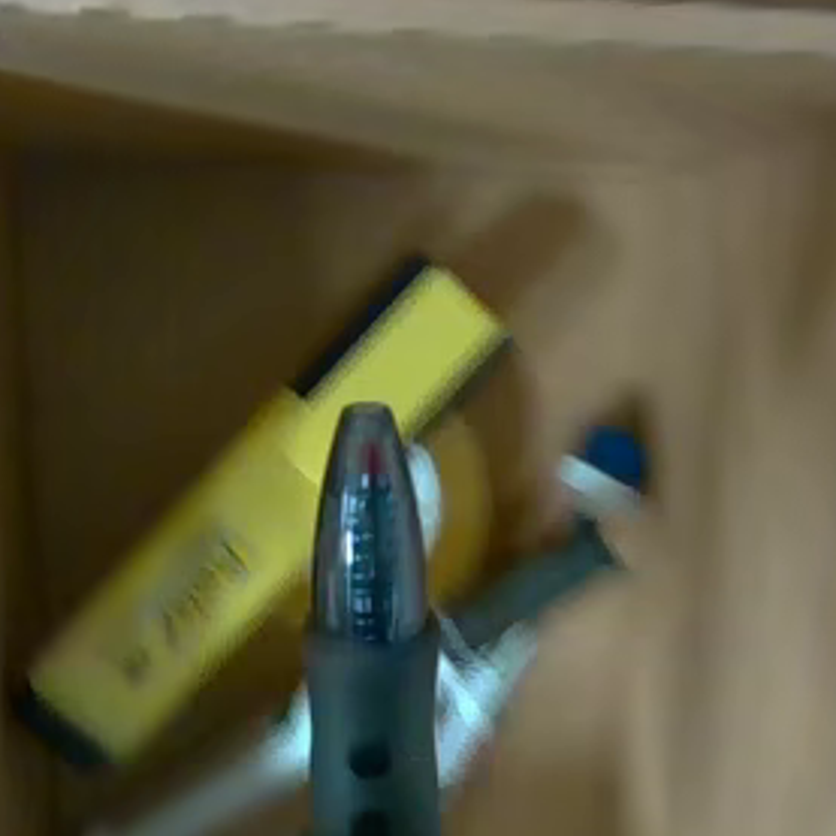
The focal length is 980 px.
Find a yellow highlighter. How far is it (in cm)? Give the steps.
Position in the image: (173, 611)
Opposite edges: (53, 744), (467, 293)
Span in pixels = √((467 - 53)² + (744 - 293)²) = 612 px
Physical span ≈ 11.6 cm
Distance from the camera = focal length · physical span / span in pixels = 980 · 11.6 / 612 = 18.6 cm
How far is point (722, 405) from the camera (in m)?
0.214
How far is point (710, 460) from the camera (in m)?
0.216
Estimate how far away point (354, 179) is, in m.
0.196
